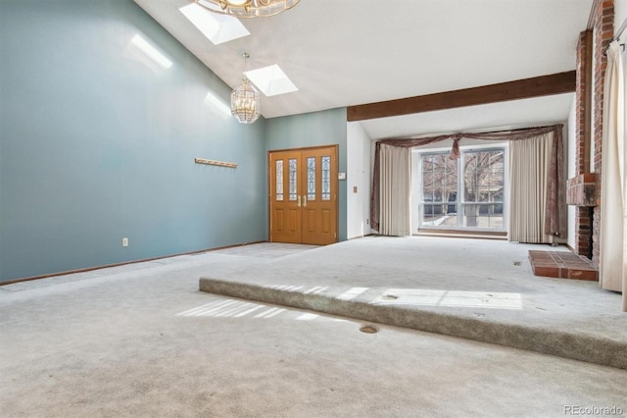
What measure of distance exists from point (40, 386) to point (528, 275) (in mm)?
3968

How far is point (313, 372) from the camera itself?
71.4 inches

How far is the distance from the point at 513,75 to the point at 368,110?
8.22 ft

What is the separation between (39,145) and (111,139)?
0.87 metres

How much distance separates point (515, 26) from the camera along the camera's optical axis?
4.43 meters

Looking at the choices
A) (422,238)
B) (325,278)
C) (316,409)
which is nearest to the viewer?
(316,409)

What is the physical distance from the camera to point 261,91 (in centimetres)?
687

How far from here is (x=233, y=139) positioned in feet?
22.6

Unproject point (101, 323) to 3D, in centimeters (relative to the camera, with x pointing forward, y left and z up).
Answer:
(256, 159, -86)

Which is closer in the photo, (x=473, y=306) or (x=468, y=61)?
(x=473, y=306)

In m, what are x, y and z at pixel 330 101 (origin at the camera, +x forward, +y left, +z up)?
(6.85, -0.34, 2.15)

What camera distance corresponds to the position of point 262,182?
7.68 meters

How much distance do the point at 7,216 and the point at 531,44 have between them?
6.87 meters

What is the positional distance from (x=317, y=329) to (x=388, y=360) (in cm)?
63

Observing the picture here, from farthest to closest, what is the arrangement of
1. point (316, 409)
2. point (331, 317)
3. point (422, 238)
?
point (422, 238) > point (331, 317) > point (316, 409)

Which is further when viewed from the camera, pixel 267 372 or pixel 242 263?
pixel 242 263

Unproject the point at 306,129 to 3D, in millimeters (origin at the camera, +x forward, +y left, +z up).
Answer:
(7344, 158, 1716)

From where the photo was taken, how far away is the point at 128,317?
2.68 metres

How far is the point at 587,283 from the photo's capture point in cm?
309

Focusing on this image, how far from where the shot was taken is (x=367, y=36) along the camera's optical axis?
5020 mm

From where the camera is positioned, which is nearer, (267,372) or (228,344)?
(267,372)

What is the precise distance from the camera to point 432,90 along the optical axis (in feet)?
20.0

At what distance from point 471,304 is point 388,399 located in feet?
4.16
